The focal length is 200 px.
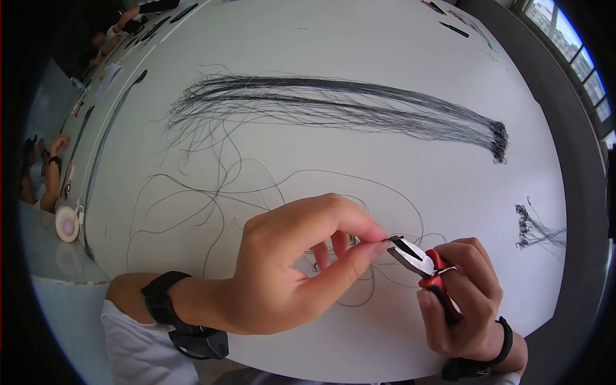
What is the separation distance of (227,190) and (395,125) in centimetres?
20.0

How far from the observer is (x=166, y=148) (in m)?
0.205

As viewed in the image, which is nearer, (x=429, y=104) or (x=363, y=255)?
(x=363, y=255)

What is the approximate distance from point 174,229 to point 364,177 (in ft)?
0.718

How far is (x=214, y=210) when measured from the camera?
0.612 ft

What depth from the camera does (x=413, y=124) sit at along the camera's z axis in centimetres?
20.9

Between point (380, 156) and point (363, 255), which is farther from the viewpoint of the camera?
point (380, 156)

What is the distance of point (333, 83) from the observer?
0.221m

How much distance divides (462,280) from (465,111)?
25.0 centimetres

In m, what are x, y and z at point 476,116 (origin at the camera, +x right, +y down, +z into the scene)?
(0.240, -0.121, 0.217)

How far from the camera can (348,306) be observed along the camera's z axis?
0.166 metres

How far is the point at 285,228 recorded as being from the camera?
0.087 m

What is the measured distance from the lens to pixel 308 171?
0.645 feet

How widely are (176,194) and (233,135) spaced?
10.0 cm

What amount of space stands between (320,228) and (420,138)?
184 mm

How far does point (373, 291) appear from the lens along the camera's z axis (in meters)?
0.170

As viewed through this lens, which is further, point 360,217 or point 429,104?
point 429,104

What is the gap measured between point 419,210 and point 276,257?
0.160 meters

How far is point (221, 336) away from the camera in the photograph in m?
0.139

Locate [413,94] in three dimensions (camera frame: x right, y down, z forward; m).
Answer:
(0.124, -0.135, 0.221)

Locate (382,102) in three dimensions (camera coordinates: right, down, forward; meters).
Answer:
(0.075, -0.112, 0.215)
